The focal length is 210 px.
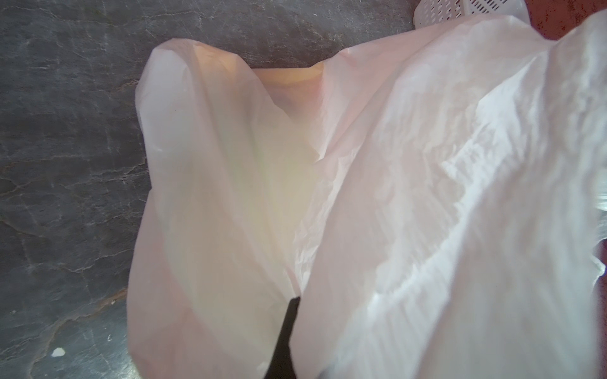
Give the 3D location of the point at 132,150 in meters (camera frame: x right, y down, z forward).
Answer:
(-0.147, -0.031, 0.186)

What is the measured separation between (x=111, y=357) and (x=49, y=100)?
0.628ft

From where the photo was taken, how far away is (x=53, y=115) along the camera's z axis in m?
0.17

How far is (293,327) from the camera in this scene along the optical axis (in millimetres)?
70

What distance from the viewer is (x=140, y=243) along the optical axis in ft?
0.58

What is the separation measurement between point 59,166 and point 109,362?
0.475 ft

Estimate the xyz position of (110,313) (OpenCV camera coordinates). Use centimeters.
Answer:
(-14.9, 9.2, 16.6)

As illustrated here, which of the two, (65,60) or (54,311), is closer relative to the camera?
(54,311)

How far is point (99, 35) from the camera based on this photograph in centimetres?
18.6

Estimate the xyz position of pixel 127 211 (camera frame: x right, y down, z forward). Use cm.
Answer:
(-14.6, 1.8, 17.9)

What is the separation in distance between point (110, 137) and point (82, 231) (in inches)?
2.91

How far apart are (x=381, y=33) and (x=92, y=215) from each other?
45.9 centimetres

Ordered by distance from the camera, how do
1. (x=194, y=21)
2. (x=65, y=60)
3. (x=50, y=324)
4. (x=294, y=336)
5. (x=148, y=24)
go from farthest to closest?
(x=194, y=21)
(x=148, y=24)
(x=65, y=60)
(x=50, y=324)
(x=294, y=336)

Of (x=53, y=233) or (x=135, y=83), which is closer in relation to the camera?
(x=53, y=233)

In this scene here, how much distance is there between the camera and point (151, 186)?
0.616ft

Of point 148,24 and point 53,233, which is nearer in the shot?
point 53,233

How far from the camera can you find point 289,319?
7.1cm

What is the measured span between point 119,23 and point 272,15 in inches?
6.47

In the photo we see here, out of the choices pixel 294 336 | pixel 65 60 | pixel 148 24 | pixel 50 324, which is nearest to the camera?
pixel 294 336

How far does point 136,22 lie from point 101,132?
0.347ft

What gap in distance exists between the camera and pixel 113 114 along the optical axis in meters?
0.18

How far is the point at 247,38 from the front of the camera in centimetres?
25.2

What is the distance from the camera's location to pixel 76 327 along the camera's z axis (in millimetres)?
156
